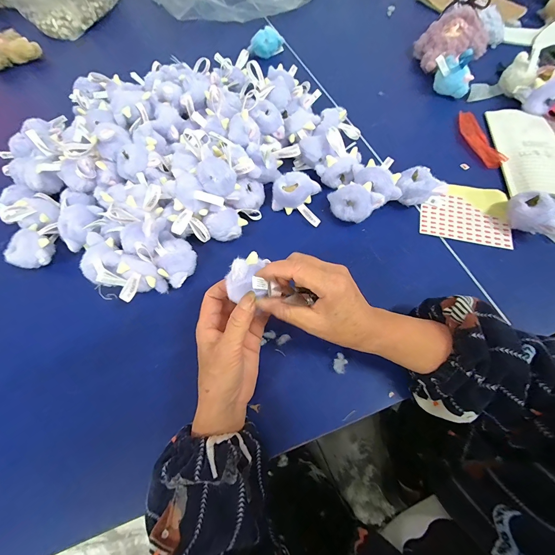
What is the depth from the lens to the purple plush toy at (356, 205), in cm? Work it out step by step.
Edges: (327, 200), (385, 200)
Physical span across the line of sight ≈ 8.3 cm
Span in pixels = 385 - 327 = 58 px
Focal length ≈ 280 px
Distance from the camera = focal length * physical span / span in pixels = 280 * 8.3 / 58 = 40.1 cm
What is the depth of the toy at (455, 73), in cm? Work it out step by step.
Edges: (453, 55), (453, 98)
Physical span across the line of sight ≈ 7.8 cm
Span in pixels = 98 - 55 = 43 px
Distance from the camera = focal length * physical span / span in pixels = 280 * 7.8 / 43 = 50.8 cm
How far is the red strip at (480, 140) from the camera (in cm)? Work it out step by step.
Edges: (458, 113), (499, 167)
Physical span across the line of sight ≈ 11.4 cm
Span in pixels = sqrt((499 - 458)^2 + (167 - 113)^2) = 68 px
Distance from the camera = focal length * physical span / span in pixels = 280 * 11.4 / 68 = 46.9 cm
